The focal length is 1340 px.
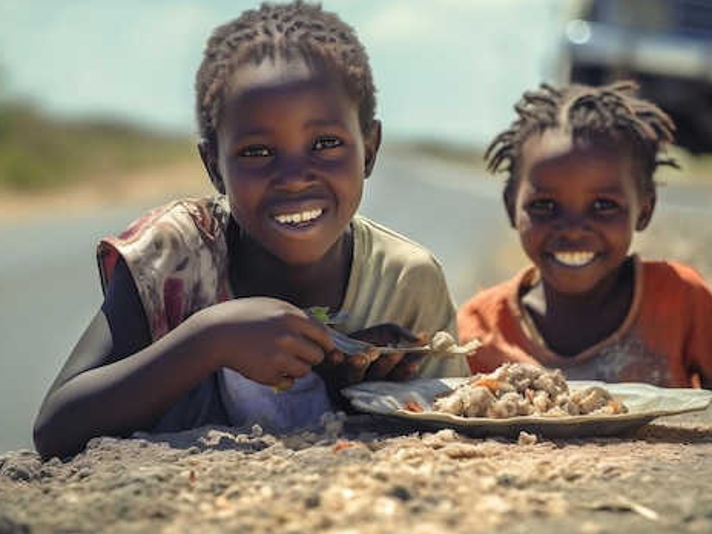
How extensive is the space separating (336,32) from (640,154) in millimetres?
1553

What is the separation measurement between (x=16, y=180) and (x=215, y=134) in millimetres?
26554

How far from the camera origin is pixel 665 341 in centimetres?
477

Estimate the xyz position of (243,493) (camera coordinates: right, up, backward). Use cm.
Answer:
(-23, -46, -273)

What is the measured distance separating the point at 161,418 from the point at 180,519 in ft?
3.72

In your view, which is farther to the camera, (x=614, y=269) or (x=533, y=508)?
(x=614, y=269)

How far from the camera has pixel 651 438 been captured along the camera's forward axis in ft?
11.8

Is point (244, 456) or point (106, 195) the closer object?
point (244, 456)

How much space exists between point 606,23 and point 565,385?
8.85 meters

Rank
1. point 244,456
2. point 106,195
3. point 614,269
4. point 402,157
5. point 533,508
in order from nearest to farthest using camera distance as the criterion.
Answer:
point 533,508, point 244,456, point 614,269, point 106,195, point 402,157

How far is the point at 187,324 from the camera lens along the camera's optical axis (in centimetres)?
336

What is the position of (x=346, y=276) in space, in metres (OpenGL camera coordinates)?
(-0.03, -0.03, -4.08)

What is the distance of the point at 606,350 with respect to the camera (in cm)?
477

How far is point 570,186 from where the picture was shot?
4.83 m

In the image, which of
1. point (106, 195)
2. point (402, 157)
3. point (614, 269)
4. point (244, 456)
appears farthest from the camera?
point (402, 157)

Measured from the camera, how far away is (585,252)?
4.78 m

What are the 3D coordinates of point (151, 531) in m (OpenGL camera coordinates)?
(-0.38, -0.49, -2.48)

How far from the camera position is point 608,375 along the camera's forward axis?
4.70m

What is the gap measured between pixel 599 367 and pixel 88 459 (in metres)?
2.15

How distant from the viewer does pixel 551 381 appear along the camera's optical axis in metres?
3.69

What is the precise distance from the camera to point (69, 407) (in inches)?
134

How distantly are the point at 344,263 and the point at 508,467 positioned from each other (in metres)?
1.31

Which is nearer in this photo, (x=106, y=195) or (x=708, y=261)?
(x=708, y=261)
